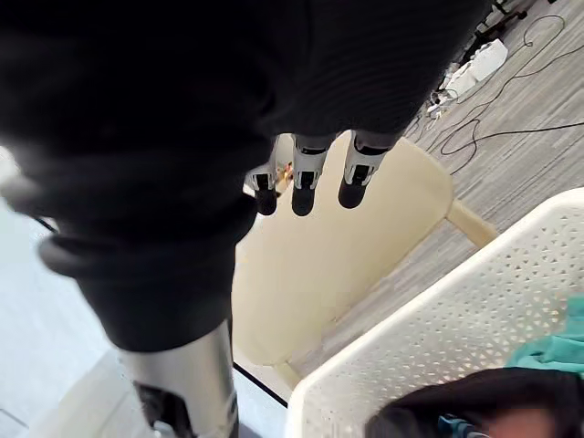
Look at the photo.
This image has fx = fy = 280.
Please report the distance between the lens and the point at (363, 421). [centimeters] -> 32.1 centimeters
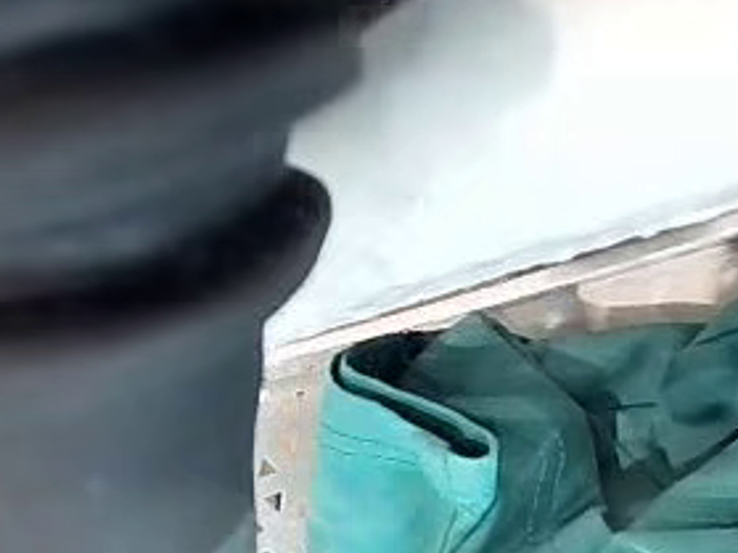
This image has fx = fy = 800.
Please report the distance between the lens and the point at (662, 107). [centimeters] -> 7.1 centimeters
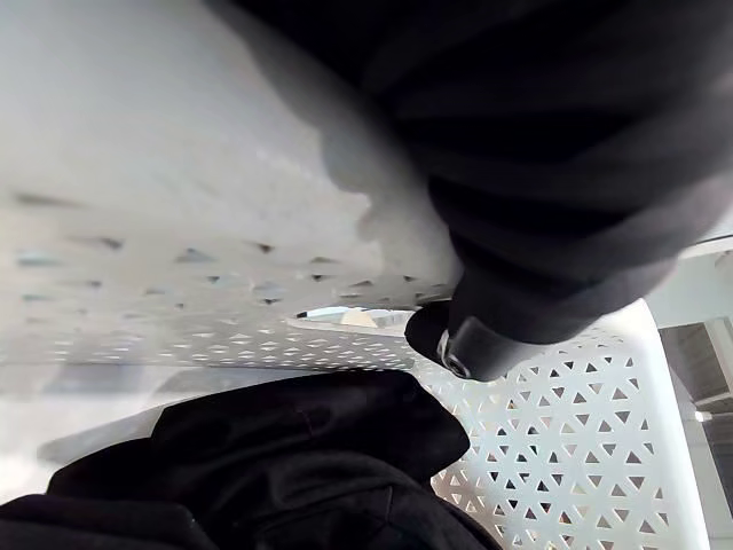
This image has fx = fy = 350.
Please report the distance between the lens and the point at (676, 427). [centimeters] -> 16.6 centimeters
